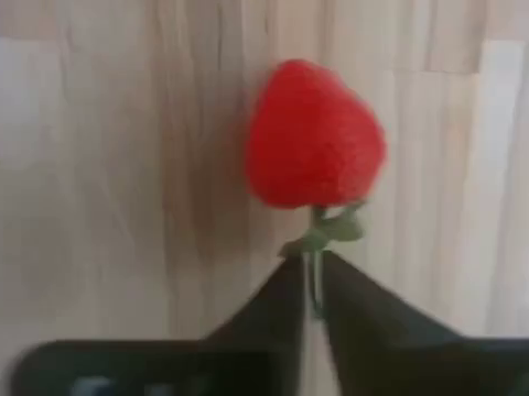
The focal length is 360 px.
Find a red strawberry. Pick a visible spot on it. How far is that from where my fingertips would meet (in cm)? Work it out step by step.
Where the fingertips would meet: at (317, 260), depth: about 10.9 cm
Red strawberry: at (315, 134), depth: about 9.1 cm
Ahead = object depth - fingertip depth = 9.1 - 10.9 = -1.8 cm
Right of the fingertips: about -0.2 cm
Down from the fingertips: about -3.5 cm
Straight-line distance = sqrt(ahead^2 + right^2 + down^2) = sqrt((-1.8)^2 + (-0.2)^2 + (-3.5)^2) = 3.9 cm
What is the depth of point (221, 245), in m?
0.113
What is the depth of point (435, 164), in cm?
13.8
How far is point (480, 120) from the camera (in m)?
0.141
